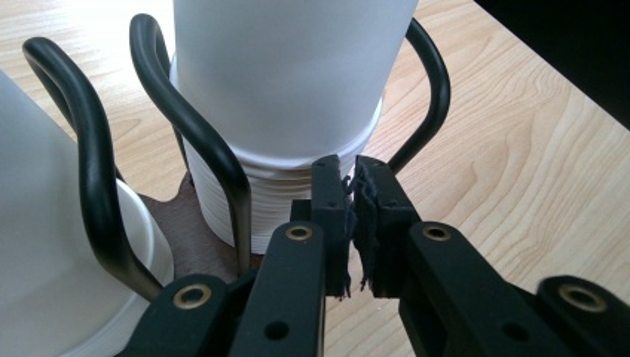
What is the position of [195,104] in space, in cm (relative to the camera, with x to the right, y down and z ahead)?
(-3.2, -2.0, 8.6)

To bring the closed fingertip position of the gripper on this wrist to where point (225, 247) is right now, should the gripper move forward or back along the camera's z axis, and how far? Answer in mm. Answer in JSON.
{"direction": "forward", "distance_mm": 67}

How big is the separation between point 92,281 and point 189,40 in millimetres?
75

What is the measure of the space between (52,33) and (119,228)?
0.865 feet

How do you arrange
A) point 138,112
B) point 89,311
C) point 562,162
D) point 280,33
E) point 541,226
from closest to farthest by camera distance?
point 280,33, point 89,311, point 138,112, point 541,226, point 562,162

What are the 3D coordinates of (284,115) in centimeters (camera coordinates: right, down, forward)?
(-0.7, -1.5, 7.6)

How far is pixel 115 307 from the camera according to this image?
0.340 ft

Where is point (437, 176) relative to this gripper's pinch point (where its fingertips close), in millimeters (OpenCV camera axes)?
(87, -8, 142)

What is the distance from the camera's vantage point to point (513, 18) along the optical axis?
476mm

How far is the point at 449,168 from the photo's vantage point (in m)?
0.260

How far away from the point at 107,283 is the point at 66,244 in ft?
0.089

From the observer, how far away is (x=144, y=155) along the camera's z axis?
207mm

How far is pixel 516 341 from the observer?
45 millimetres

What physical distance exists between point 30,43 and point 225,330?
85 mm

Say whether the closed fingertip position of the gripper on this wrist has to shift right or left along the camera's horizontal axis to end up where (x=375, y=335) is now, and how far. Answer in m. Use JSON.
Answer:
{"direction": "right", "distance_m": 0.025}

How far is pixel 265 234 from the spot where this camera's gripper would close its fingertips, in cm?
5.5

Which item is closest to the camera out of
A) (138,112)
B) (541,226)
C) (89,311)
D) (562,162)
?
(89,311)

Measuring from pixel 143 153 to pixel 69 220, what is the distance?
140 mm

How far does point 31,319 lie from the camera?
84 millimetres

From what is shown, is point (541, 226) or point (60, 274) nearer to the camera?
point (60, 274)

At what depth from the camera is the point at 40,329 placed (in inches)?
3.53

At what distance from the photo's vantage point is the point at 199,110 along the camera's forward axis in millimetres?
84

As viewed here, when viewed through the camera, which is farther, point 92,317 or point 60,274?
point 92,317

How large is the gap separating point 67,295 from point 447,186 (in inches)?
9.42

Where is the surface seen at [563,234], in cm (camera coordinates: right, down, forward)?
(19.9, 4.5, 25.3)

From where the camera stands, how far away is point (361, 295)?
0.195m

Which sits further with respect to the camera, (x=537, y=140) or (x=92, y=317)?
(x=537, y=140)
